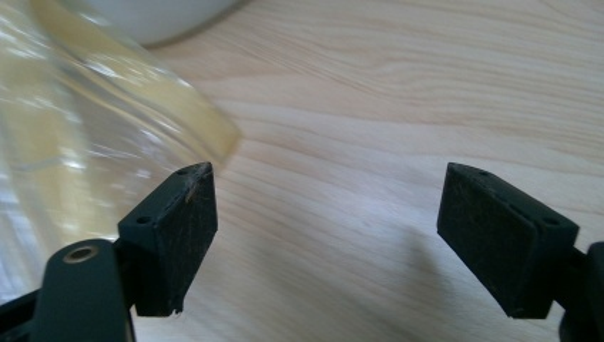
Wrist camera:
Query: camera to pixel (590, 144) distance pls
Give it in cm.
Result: 12.6 cm
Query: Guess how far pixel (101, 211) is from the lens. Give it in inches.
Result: 4.8 in
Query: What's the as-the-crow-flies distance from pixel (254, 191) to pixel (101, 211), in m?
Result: 0.061 m
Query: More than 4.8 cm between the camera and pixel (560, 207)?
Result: Yes
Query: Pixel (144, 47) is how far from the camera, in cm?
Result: 18.1 cm
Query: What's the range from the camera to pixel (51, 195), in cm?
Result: 12.9 cm
